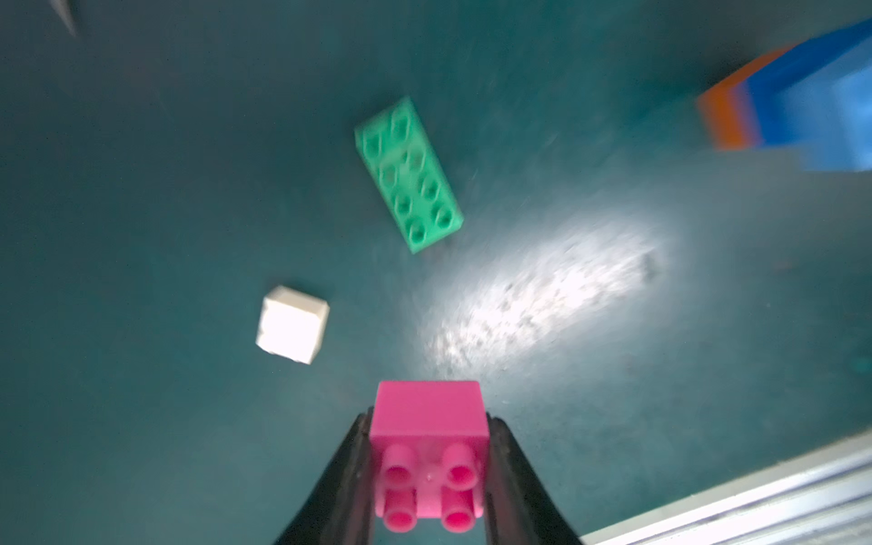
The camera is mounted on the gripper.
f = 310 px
For the long green brick near [408, 175] to end up where the pink brick near [426, 425] is, the camera-frame move is 0.011 m to the right, 0.084 m down and 0.081 m back.
the on-screen vertical direction for getting the long green brick near [408, 175] to the cream brick near [292, 325] is down
Left/right direction to push the pink brick near [426, 425] to the cream brick near [292, 325]: left.
Relative to the pink brick near [426, 425], the cream brick near [292, 325] in camera depth is farther.
